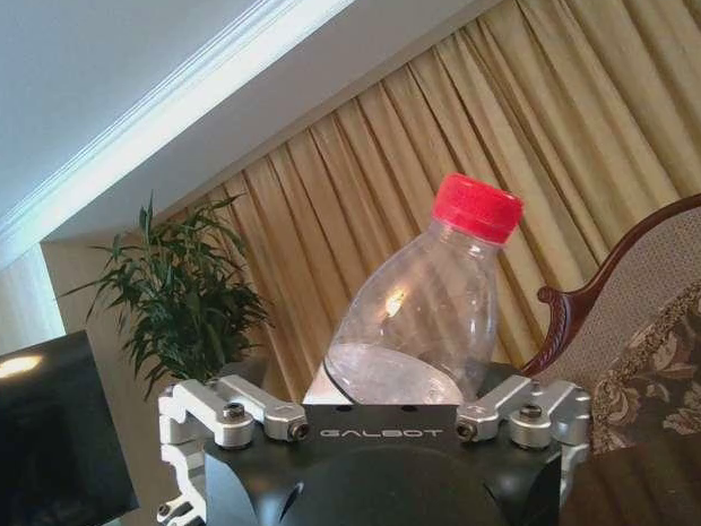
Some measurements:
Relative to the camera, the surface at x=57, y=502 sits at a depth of 2.1 m.
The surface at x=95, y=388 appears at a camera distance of 2.3 m.
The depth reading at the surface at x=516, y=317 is 2.2 m.
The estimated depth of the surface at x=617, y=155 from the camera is 2.1 m.
